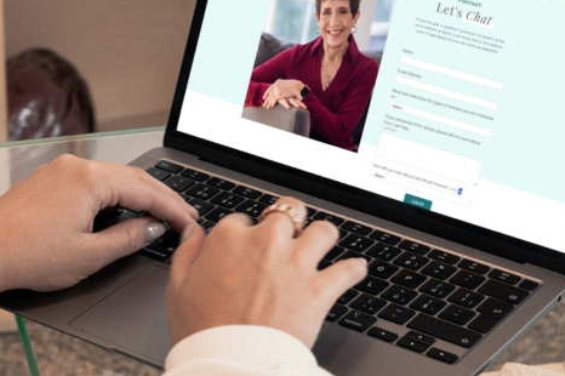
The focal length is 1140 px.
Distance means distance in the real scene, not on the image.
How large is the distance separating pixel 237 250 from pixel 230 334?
9 centimetres

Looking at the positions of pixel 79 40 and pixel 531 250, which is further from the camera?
pixel 79 40

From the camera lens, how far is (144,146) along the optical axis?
105cm

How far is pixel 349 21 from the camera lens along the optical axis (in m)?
0.91

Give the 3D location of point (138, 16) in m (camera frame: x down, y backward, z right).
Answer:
(-0.32, -2.11, -0.27)

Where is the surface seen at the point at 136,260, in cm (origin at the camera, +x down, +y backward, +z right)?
(5, -85, -11)

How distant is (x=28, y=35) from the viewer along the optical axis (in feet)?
6.64

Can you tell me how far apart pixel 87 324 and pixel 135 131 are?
14.6 inches

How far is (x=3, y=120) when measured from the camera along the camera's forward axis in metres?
1.63

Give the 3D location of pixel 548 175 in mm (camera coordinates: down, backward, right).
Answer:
(-9, -858, 198)

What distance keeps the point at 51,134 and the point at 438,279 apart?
1160mm

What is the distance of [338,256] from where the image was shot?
2.83 feet

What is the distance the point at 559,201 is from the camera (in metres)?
0.86

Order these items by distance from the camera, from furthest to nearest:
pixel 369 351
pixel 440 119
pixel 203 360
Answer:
pixel 440 119 → pixel 369 351 → pixel 203 360

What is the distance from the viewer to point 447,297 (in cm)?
82

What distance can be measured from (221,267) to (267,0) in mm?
355

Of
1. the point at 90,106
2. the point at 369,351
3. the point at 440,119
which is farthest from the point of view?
the point at 90,106

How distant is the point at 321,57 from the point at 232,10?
10 centimetres

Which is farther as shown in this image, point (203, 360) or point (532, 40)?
point (532, 40)

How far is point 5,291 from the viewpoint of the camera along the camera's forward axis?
0.80 meters

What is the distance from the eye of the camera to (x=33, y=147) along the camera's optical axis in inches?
43.5

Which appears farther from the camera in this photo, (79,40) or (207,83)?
(79,40)

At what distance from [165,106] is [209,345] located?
166 cm
